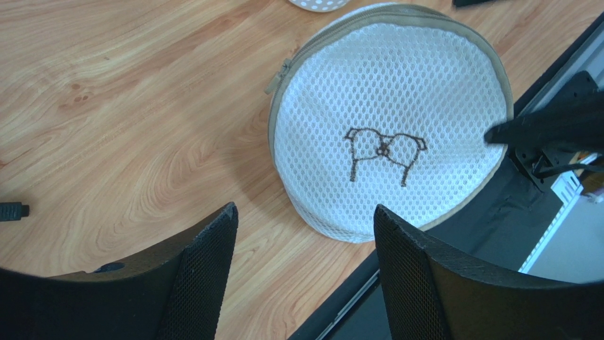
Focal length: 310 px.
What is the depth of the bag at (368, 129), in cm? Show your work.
Actual span ≈ 15.9 cm
Opposite edges: (277, 170), (504, 69)
Span in the image = √((504 - 277)² + (170 - 69)²) = 248 px
Distance from the camera = focal length × actual span / span in the image = 310 × 15.9 / 248 = 19.9 cm
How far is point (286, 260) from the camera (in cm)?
28.2
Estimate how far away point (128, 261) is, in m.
0.080
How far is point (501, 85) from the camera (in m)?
0.191
